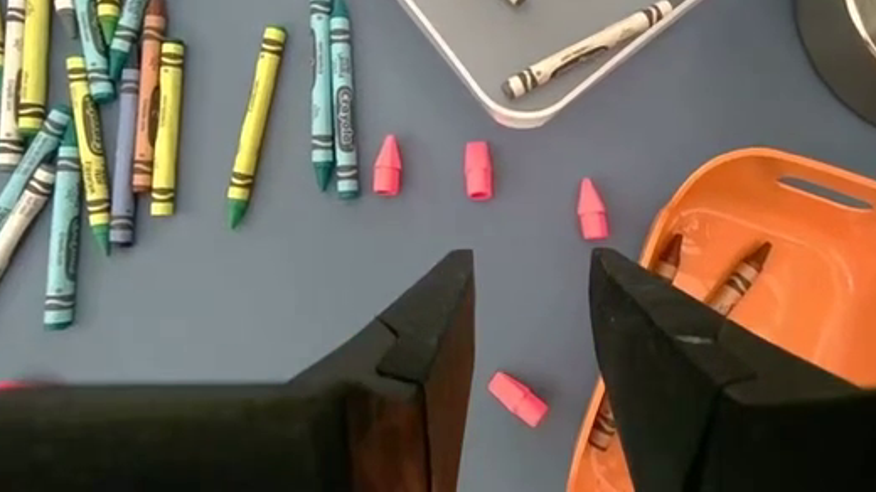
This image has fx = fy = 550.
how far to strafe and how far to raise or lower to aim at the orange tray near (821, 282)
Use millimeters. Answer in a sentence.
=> Move 127 millimetres to the right and 60 millimetres down to align with the orange tray near (821, 282).
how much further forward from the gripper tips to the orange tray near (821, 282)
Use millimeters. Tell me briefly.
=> Approx. 100 millimetres.
